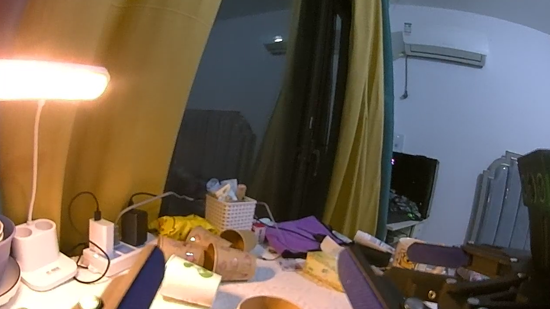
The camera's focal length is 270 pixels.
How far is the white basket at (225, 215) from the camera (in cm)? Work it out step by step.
Real size ≈ 12.0 cm
Opposite edges: (205, 212), (254, 215)
Apparent size = sqrt((254 - 205)^2 + (215 - 212)^2) = 49 px
Depth = focal length * real size / apparent size = 270 * 12.0 / 49 = 66.1 cm
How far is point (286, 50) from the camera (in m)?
1.267
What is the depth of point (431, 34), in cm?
176.2
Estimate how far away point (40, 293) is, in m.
0.275
